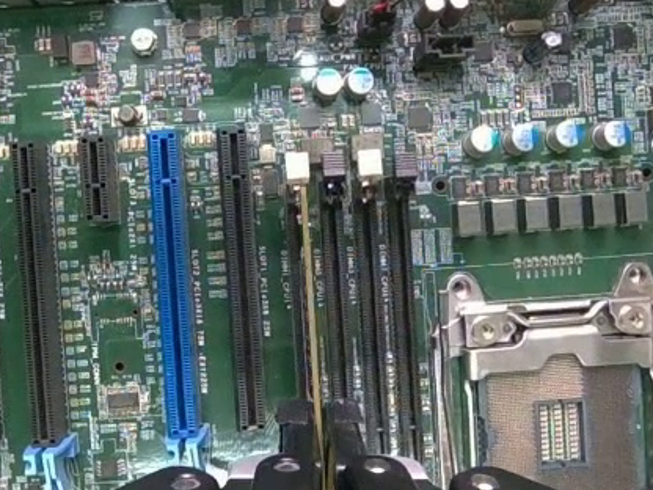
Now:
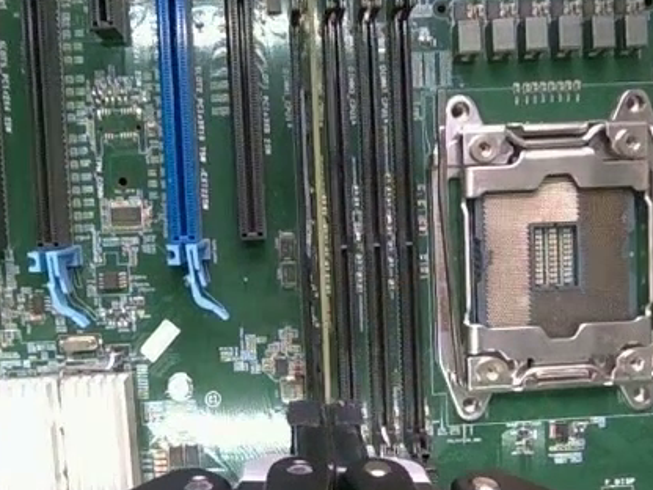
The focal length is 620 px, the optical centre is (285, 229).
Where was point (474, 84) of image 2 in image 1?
[475, 259]
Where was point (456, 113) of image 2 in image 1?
[457, 290]
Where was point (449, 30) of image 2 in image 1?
[449, 207]
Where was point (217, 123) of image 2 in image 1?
[215, 306]
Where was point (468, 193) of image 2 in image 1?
[472, 375]
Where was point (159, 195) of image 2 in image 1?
[156, 380]
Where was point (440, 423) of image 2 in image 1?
out of view
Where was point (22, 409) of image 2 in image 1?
out of view
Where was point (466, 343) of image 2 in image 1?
out of view
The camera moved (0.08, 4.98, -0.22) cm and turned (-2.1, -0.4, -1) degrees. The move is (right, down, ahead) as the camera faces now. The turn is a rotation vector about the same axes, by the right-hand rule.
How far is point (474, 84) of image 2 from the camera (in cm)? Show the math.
In image 1: (475, 259)
Lens distortion: small
Corrected for the turn = (475, 259) rotated by (2.1, 0.4, 1) degrees = (479, 240)
Disparity in y = 240 - 84 = 156 px
Pixels from centre = 240 - 229 = 11 px
Depth = (focal length × move down - pixels from centre × move ahead) / disparity = (620 × 4.98 - 11 × (-0.22)) / 156 = (3087.6 - (-2.42)) / 156 = 3090.02 / 156 = 19.8 cm
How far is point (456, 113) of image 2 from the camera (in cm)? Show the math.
In image 1: (457, 290)
Lens distortion: small
Corrected for the turn = (457, 290) rotated by (2.1, 0.4, 1) degrees = (460, 270)
Disparity in y = 270 - 113 = 157 px
Pixels from centre = 270 - 229 = 41 px
Depth = (focal length × move down - pixels from centre × move ahead) / disparity = (620 × 4.98 - 41 × (-0.22)) / 157 = (3087.6 - (-9.02)) / 157 = 3096.62 / 157 = 19.7 cm
